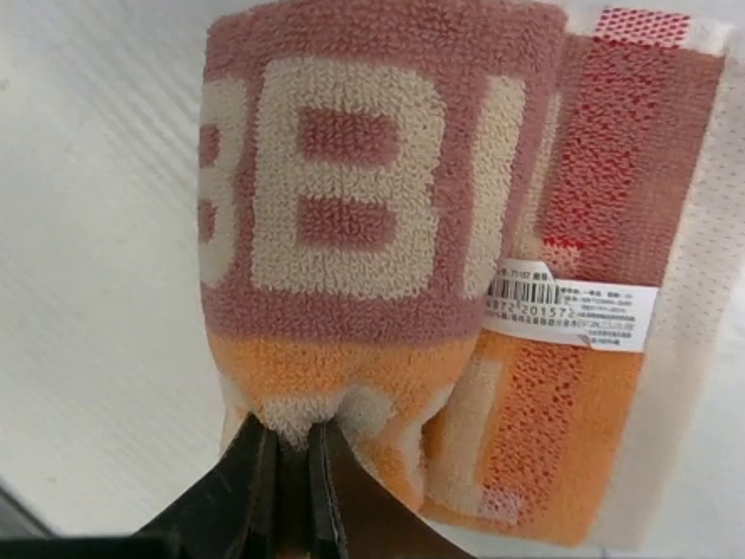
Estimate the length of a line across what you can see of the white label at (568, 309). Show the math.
Actual size ~ 1.5 cm
Endpoints: (561, 343), (575, 281)
Apparent size = sqrt((575 - 561)**2 + (343 - 281)**2) = 64 px
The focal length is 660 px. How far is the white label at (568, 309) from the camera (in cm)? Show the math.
Distance from the camera = focal length * actual size / apparent size = 660 * 1.5 / 64 = 15.5 cm
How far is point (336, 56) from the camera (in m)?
0.108
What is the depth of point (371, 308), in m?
0.120
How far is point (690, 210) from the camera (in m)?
0.155
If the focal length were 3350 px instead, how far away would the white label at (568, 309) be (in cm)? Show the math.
Distance from the camera = focal length * actual size / apparent size = 3350 * 1.5 / 64 = 78.5 cm
